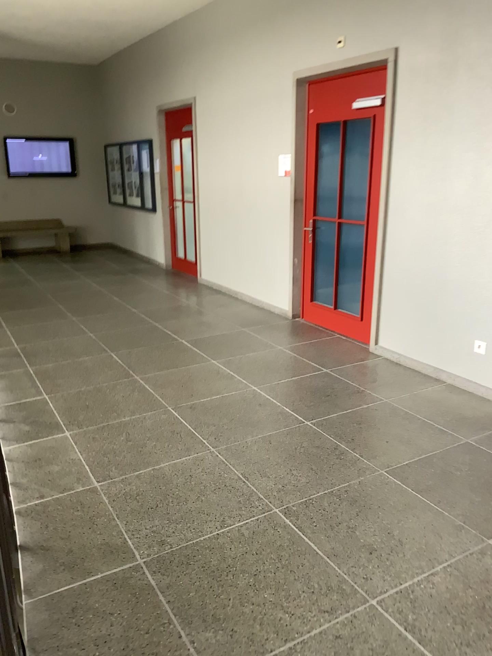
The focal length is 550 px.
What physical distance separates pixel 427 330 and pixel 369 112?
6.37ft

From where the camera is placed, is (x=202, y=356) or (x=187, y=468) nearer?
(x=187, y=468)

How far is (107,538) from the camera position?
245cm

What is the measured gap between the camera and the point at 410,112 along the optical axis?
4.15 m

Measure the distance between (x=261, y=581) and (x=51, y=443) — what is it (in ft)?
5.55

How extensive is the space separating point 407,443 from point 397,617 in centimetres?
137

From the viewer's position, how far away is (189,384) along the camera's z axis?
4156 millimetres

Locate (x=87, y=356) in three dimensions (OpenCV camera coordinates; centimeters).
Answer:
(-138, 31, 476)

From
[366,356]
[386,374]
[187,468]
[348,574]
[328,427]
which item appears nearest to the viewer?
[348,574]

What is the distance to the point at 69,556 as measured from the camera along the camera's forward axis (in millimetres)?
2336

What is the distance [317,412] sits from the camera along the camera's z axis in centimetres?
369

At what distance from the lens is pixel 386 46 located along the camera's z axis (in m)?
4.25

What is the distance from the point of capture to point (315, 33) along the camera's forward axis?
15.7ft

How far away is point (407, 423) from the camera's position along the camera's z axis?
11.6ft

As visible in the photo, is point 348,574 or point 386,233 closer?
point 348,574

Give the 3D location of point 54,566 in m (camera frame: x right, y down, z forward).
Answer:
(-0.80, 1.02, 2.27)

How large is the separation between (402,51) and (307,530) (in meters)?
3.54

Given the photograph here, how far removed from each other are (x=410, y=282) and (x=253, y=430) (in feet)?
6.19

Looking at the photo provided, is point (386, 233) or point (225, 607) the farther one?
point (386, 233)

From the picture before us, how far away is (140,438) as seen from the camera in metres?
3.36

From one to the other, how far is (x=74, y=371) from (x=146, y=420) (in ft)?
3.74

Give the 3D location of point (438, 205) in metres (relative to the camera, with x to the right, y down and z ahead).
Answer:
(1.43, -0.86, 4.05)

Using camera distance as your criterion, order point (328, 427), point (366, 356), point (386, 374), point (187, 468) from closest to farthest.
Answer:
point (187, 468) < point (328, 427) < point (386, 374) < point (366, 356)
